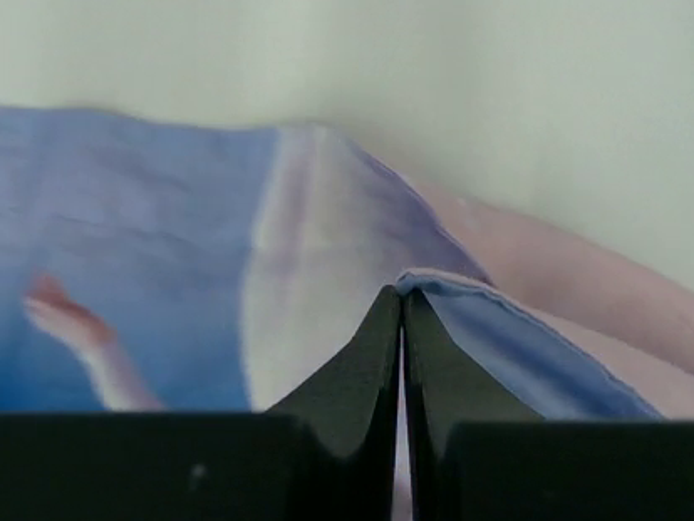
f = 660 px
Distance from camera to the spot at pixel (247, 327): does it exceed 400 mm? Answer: No
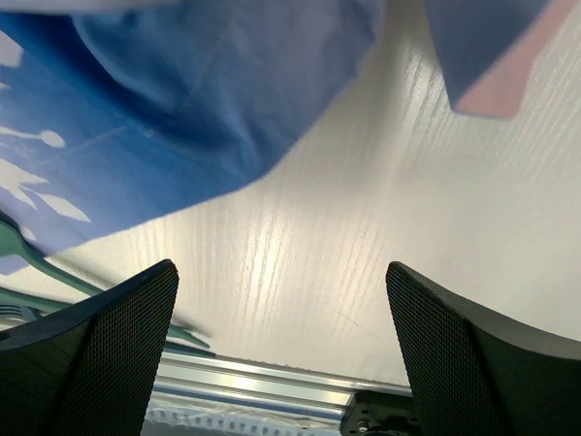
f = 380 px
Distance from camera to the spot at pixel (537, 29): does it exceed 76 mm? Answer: Yes
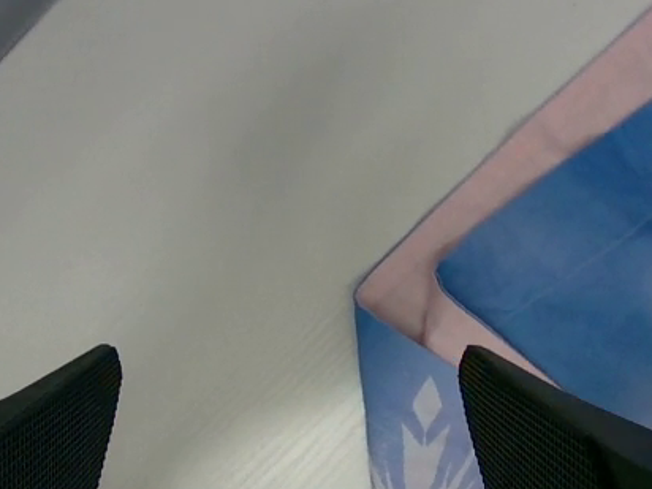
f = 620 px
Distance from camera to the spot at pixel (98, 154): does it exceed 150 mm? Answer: Yes
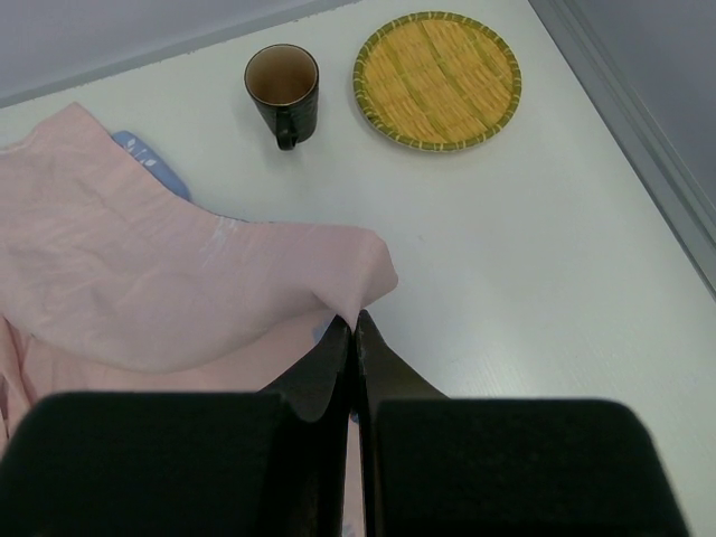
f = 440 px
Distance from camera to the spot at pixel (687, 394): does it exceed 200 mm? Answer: Yes
